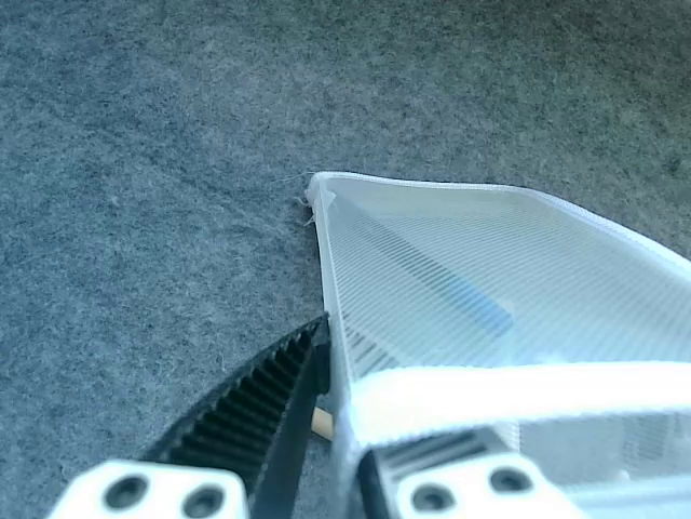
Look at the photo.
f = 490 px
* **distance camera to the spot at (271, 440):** 92 mm
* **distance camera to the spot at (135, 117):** 278 mm
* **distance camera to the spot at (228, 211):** 270 mm
